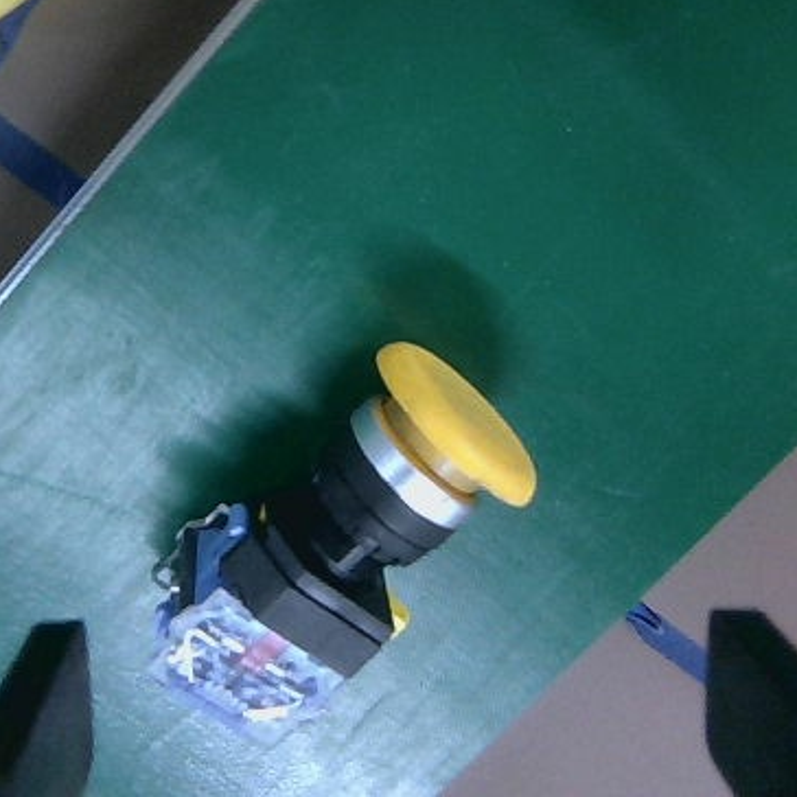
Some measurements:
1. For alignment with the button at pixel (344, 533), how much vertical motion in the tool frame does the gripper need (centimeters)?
up: 0.4 centimeters
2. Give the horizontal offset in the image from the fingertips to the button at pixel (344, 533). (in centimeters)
left: 0.6 centimeters
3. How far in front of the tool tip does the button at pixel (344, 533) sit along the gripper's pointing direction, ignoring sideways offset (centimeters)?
3.4 centimeters
